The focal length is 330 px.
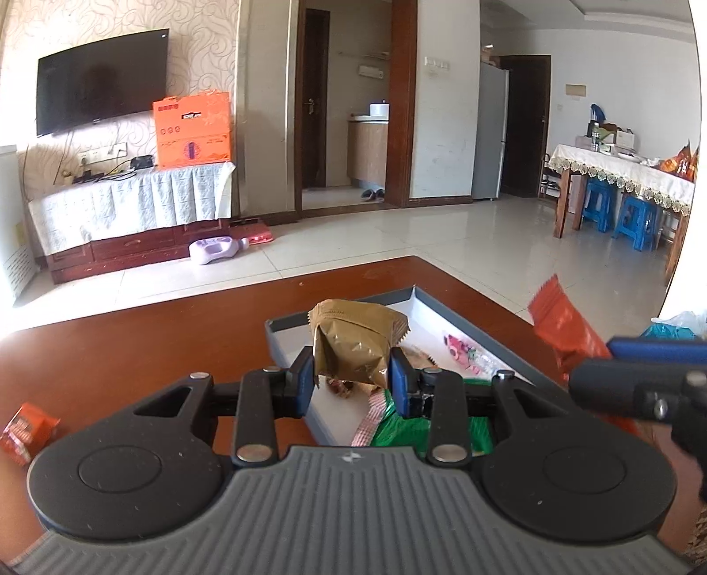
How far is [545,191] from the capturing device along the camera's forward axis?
3.843 metres

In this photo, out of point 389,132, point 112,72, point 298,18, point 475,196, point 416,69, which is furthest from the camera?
point 475,196

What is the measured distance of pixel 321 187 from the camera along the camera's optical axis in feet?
12.042

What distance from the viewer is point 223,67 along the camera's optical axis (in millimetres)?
1699

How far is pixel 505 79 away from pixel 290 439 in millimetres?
3924

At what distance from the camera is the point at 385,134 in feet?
9.887

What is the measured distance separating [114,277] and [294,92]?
5.316 ft

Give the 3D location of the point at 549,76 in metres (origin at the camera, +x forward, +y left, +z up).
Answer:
(3.342, -2.712, 2.759)

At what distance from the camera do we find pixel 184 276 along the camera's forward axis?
1.486m

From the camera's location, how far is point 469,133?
9.473 feet

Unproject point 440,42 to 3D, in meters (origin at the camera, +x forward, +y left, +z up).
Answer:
(2.331, -0.783, 2.090)

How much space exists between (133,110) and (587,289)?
2.860m

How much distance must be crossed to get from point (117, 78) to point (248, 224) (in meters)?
1.354

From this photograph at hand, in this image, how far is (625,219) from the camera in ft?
8.298

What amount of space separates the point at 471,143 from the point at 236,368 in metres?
3.269

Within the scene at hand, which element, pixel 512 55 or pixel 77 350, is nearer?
pixel 77 350

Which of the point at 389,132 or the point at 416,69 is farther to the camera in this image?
the point at 389,132

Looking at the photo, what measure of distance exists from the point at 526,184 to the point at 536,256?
8.977 feet

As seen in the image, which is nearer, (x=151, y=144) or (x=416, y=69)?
(x=151, y=144)

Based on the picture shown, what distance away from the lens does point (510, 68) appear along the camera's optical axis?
12.324 ft

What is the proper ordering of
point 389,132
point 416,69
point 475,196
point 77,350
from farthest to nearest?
point 475,196, point 389,132, point 416,69, point 77,350

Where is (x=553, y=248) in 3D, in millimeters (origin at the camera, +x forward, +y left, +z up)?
(2090, -1469, 200)

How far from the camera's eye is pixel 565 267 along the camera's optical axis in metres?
1.782
